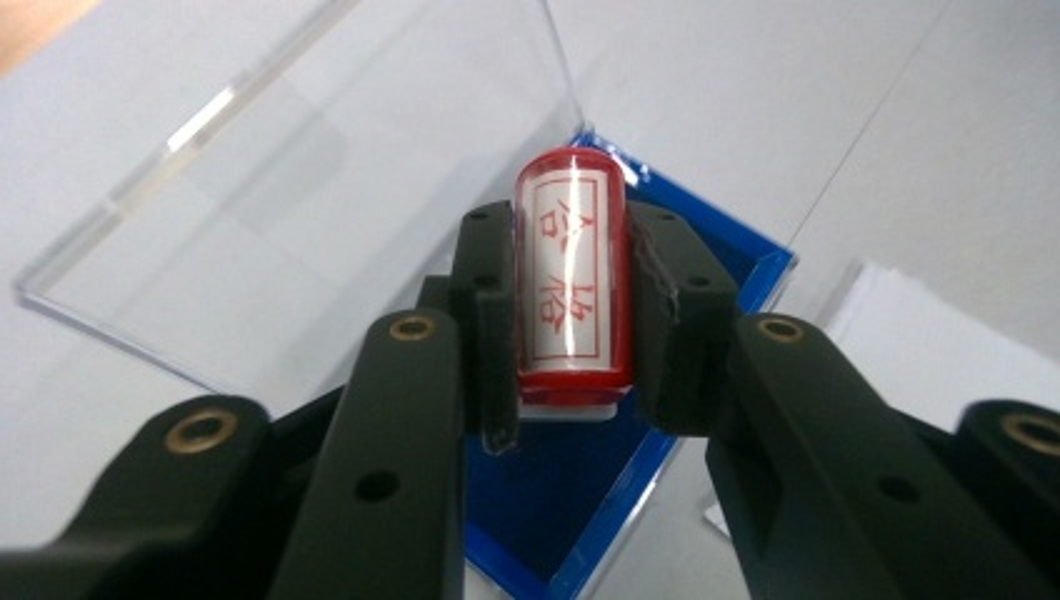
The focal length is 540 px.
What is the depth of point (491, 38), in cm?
22.3
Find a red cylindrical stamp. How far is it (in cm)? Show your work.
Location: (571, 236)
Endpoints: (569, 148), (575, 403)
Apparent span = sqrt((575 - 569)**2 + (403 - 148)**2) = 255 px
Real span ~ 4.8 cm
Depth = focal length * real span / apparent span = 540 * 4.8 / 255 = 10.2 cm
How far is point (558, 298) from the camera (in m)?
0.098
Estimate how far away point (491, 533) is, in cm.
15.0
